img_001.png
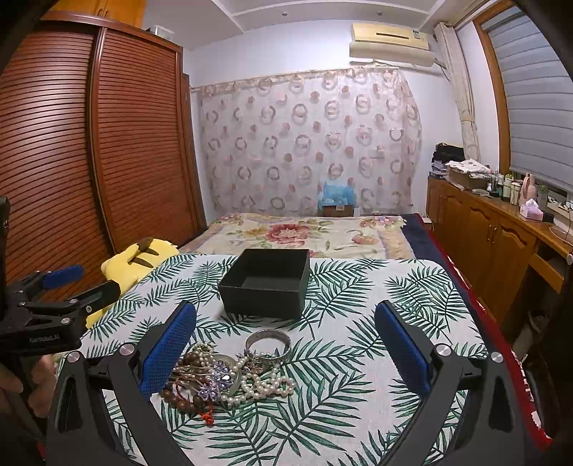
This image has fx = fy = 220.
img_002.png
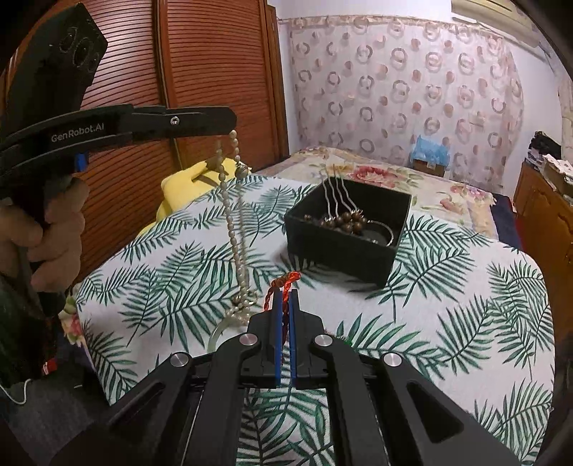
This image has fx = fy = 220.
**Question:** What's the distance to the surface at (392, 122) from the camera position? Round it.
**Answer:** 163cm

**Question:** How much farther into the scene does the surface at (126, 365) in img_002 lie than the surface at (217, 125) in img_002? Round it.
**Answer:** 5cm

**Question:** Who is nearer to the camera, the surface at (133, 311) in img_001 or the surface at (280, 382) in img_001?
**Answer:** the surface at (280, 382) in img_001

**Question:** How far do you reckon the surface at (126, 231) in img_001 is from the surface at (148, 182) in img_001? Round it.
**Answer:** 31cm

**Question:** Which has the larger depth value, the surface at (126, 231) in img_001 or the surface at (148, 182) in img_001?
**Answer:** the surface at (148, 182) in img_001

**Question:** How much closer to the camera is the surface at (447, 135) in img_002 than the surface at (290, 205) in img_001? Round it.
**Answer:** 91cm

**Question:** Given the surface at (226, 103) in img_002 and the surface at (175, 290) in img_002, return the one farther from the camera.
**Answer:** the surface at (226, 103) in img_002

